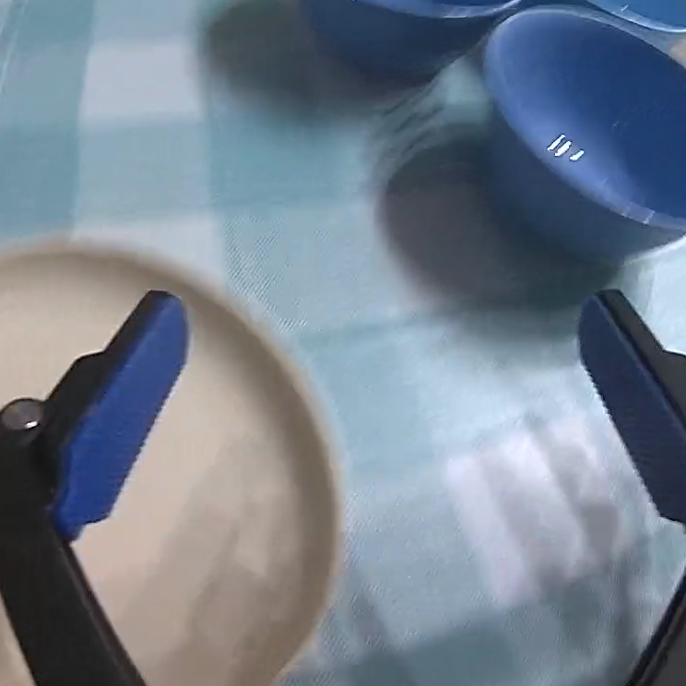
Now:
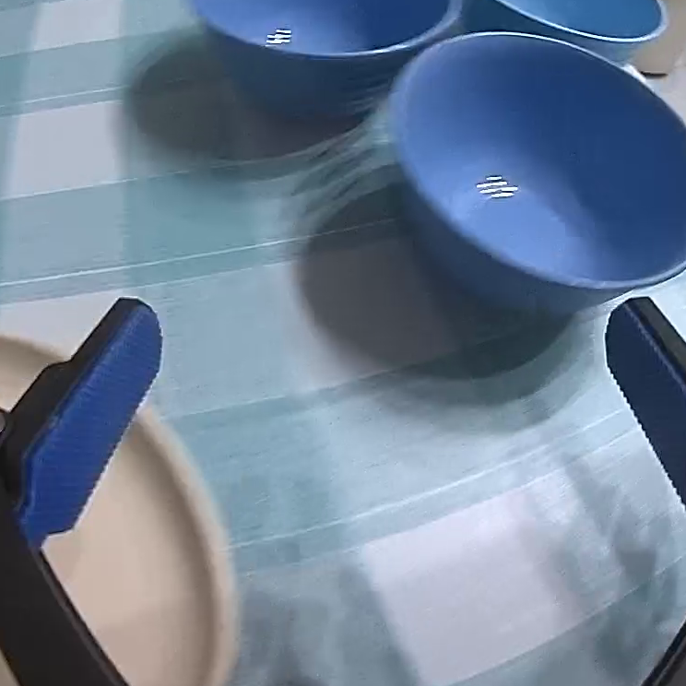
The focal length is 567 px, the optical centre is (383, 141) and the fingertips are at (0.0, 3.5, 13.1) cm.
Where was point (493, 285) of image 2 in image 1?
[569, 226]
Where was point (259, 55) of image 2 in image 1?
[351, 7]
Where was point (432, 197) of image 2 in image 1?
[532, 142]
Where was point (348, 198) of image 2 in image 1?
[419, 149]
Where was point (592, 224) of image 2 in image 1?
[643, 190]
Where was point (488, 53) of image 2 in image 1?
[567, 25]
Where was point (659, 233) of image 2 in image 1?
out of view
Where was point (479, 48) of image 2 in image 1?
[560, 19]
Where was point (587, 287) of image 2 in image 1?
[660, 227]
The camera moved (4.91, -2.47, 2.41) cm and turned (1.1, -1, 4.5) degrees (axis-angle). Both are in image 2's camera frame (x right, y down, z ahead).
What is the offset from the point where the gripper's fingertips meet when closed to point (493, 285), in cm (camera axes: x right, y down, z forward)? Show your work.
Match in image 1: (569, 226)
Lens distortion: small
With the camera's turn undone = (569, 226) rotated by (-1.1, 1, -4.5) degrees = (587, 222)
Disparity in x = 587 − 493 = 94 px
Pixels from centre = 587 − 383 = 204 px
Depth = (focal length × move right − pixels from centre × move ahead) ÷ disparity = (567 × 4.91 − 204 × 2.41) ÷ 94 = (2783.97 − 491.64) ÷ 94 = 2292.33 ÷ 94 = 24.4 cm
Right of the camera ≈ 4.9 cm
Down from the camera ≈ 6.4 cm
Offset = (right, down, depth) − fingertips = (4.9, 6.4, 24.4) − (0.0, 3.5, 13.1) = (4.9, 2.9, 11.3) cm
Between the fingers? no
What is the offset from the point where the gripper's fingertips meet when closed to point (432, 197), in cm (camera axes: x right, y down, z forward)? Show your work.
Match in image 1: (532, 142)
Lens distortion: small
With the camera's turn undone = (532, 142) rotated by (-1.1, 1, -4.5) degrees = (543, 141)
Disparity in x = 543 − 432 = 111 px
Pixels from centre = 543 − 383 = 160 px
Depth = (focal length × move right − pixels from centre × move ahead) ÷ disparity = (567 × 4.91 − 160 × 2.41) ÷ 111 = (2783.97 − 385.6) ÷ 111 = 2398.37 ÷ 111 = 21.6 cm
Right of the camera = (x − centre x) × depth ÷ focal length = (432 − 383) × 21.6 ÷ 567 = 1.9 cm
Down from the camera = (y − centre y) × depth ÷ focal length = (197 − 141) × 21.6 ÷ 567 = 2.1 cm
Offset = (right, down, depth) − fingertips = (1.9, 2.1, 21.6) − (0.0, 3.5, 13.1) = (1.9, -1.4, 8.5) cm
Between the fingers? no
